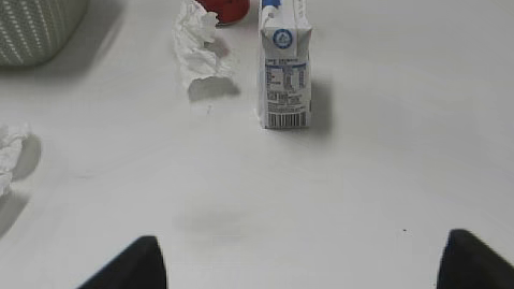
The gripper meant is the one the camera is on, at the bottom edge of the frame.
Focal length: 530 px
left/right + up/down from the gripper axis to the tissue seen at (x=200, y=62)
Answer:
The gripper should go 8.6 cm left and 3.5 cm down.
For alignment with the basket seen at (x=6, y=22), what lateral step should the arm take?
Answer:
It's 23.3 cm left.
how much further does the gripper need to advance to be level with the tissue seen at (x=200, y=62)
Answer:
Looks like 35.9 cm.
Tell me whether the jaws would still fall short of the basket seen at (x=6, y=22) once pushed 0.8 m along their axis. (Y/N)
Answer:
N.
